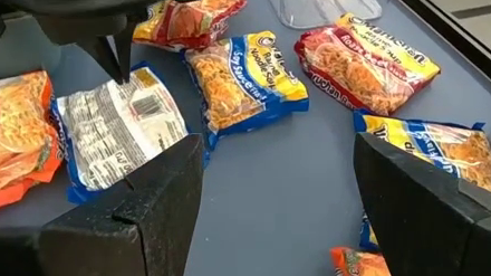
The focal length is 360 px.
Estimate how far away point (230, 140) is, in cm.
34.4
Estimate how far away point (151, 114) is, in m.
0.32
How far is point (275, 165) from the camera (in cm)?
32.5
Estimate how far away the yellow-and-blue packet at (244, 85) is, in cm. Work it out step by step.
True size ~ 8.7 cm
Endpoints: (205, 97), (290, 72)
Size in pixels = sqrt((290 - 205)**2 + (97 - 72)**2) = 89 px
Distance from the camera = focal length * true size / size in pixels = 360 * 8.7 / 89 = 35.2 cm
